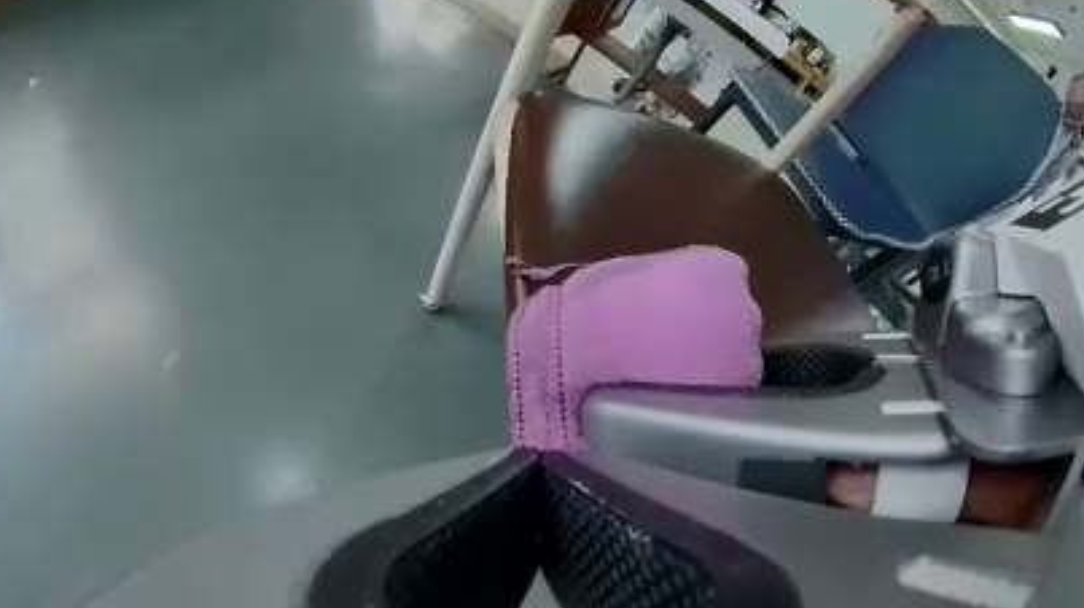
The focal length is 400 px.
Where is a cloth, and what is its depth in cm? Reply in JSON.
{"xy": [676, 318], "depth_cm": 12.9}
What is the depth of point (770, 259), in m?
0.33
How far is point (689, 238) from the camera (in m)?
0.30
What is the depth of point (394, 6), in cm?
122.3
